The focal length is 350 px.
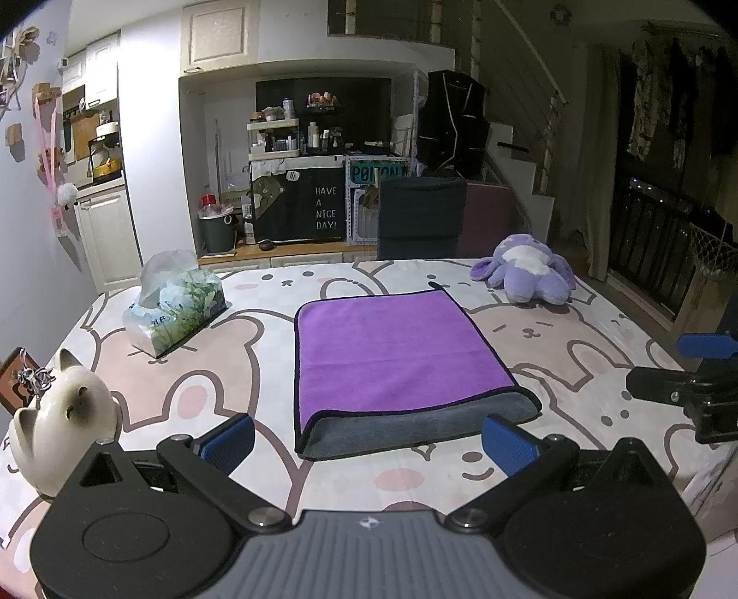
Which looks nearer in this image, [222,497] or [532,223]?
[222,497]

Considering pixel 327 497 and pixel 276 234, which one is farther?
pixel 276 234

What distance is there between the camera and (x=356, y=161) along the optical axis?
1.94 metres

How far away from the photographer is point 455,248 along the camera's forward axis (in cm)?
146.7

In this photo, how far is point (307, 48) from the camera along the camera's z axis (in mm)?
1418

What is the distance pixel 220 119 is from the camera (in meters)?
1.93

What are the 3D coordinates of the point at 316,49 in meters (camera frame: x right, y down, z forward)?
(-0.289, -1.628, 1.432)

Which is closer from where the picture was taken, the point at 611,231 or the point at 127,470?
the point at 127,470

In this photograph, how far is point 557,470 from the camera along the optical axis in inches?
2.96

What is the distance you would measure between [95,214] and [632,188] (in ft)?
13.61

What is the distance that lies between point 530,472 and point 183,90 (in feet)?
7.80

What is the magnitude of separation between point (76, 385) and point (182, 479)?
35.4 cm

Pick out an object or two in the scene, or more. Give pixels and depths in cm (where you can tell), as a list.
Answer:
- dark chair [420,216]: 132.4 cm
- white cat figurine [65,415]
- purple plush toy [531,273]: 60.6 cm
- bunny-print tablecloth [577,331]: 55.5 cm
- tissue pack [178,308]: 47.9 cm
- purple towel [397,355]: 48.5 cm

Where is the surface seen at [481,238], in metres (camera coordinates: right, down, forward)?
(0.723, -0.618, 2.041)

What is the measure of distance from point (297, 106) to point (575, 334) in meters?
2.12

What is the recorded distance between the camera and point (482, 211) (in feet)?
6.35

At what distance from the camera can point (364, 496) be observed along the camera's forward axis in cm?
31.0

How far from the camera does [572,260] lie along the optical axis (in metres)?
2.54
